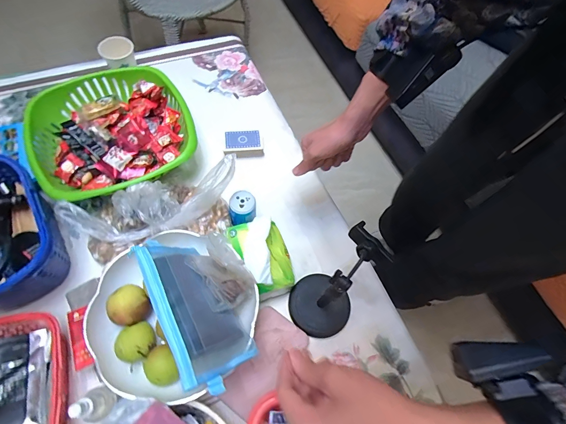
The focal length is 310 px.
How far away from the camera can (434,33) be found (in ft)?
1.200

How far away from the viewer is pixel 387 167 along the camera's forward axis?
1.211 meters

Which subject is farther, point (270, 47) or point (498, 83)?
point (270, 47)

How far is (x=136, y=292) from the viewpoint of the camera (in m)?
0.473

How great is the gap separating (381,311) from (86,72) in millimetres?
825

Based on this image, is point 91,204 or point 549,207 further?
point 91,204

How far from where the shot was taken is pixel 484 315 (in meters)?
1.101

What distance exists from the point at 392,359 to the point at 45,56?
5.107 ft

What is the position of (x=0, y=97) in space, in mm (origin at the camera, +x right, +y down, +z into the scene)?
(-602, -245, 670)

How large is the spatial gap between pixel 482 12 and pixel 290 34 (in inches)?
48.27

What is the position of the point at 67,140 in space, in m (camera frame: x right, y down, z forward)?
(-0.393, -0.130, 0.573)

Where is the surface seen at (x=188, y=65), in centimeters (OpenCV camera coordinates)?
(-23.8, -37.1, 79.4)

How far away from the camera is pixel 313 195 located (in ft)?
2.198

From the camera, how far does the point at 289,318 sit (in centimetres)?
53.4

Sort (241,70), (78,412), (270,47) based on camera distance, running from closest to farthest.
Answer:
(78,412) → (241,70) → (270,47)

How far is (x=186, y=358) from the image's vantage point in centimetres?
37.7

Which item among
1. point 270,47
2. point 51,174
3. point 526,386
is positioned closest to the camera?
point 526,386

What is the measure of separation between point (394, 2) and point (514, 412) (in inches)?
17.75

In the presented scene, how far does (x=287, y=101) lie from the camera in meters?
1.419

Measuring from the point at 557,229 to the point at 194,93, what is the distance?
2.415 ft

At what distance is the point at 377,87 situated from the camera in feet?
1.405

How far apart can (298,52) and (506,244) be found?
1.252 meters

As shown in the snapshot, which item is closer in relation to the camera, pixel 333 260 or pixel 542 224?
pixel 542 224
